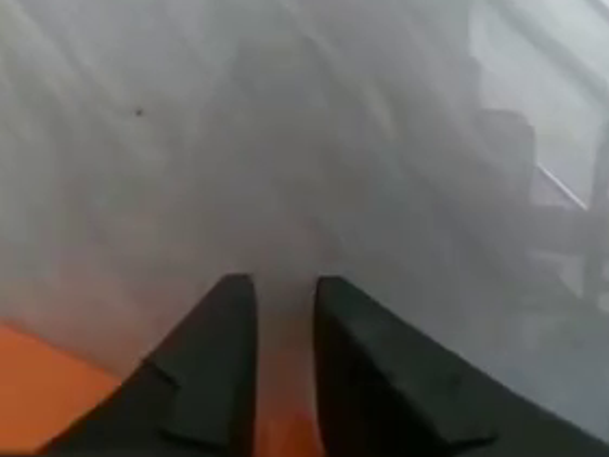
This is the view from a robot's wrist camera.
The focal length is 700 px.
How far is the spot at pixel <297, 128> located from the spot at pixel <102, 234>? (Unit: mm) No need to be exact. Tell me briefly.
approx 38 mm

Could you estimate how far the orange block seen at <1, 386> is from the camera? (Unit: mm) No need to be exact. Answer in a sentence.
The orange block seen at <1, 386> sits about 95 mm away.

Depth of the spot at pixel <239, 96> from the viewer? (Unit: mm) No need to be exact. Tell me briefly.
Close to 108 mm.

